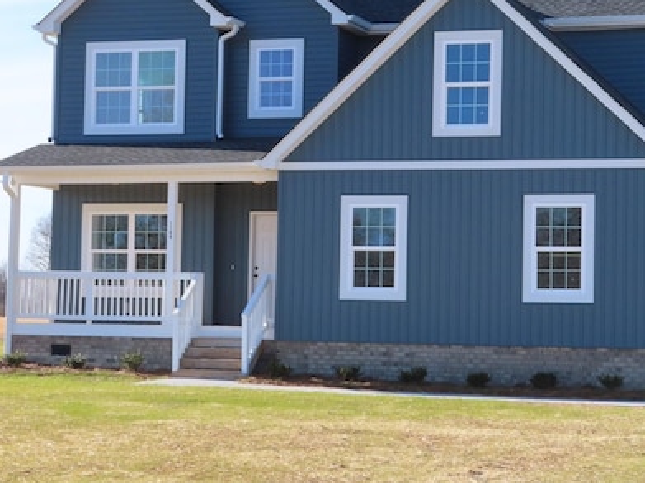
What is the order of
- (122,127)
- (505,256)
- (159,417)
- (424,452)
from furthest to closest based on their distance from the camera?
(122,127)
(505,256)
(159,417)
(424,452)

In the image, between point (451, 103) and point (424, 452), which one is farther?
point (451, 103)

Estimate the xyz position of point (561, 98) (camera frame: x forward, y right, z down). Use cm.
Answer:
(2409, 396, -238)

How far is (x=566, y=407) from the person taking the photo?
20402 mm

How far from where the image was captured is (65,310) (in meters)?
27.6

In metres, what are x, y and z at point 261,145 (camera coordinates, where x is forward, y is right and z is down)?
(27.18, -1.14, -1.79)

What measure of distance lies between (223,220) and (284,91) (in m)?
2.78

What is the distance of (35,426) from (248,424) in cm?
249

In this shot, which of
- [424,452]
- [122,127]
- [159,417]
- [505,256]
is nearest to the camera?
[424,452]

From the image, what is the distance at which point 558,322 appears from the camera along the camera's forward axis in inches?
945

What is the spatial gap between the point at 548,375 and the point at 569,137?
3.92 m

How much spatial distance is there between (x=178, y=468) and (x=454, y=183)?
11683mm

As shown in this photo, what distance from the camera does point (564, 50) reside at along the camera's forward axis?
2430cm

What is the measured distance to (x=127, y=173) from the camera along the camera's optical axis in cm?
2693

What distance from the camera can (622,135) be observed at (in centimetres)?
2368

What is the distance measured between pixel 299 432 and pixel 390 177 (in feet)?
30.2

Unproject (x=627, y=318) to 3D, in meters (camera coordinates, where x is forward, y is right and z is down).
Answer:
(23.57, 4.93, 1.25)

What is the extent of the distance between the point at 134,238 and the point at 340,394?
8252 millimetres

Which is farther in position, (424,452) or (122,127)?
(122,127)

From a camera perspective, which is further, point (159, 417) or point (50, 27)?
point (50, 27)

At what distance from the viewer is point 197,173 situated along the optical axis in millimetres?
26537

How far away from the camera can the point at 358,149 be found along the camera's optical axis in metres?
25.2

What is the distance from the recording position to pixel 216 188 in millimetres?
28526
